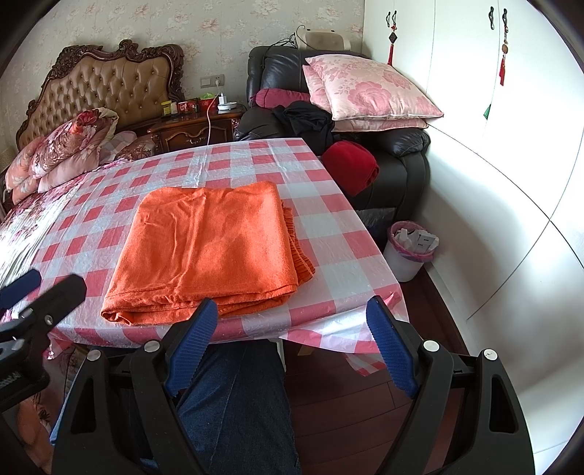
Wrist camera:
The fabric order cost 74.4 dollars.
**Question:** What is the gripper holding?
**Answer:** nothing

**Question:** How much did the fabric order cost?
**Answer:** The fabric order cost 74.4 dollars.

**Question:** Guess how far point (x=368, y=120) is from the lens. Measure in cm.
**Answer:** 82.4 cm

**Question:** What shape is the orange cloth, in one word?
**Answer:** rectangular

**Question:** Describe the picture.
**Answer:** A folded orange cloth lies on a table with a checked cover in a bedroom, with an ornate tufted headboard and a black armchair piled with pillows behind it.

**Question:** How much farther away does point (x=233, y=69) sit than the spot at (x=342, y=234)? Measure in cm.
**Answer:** 83.2 cm

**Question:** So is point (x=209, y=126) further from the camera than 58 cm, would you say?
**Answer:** yes

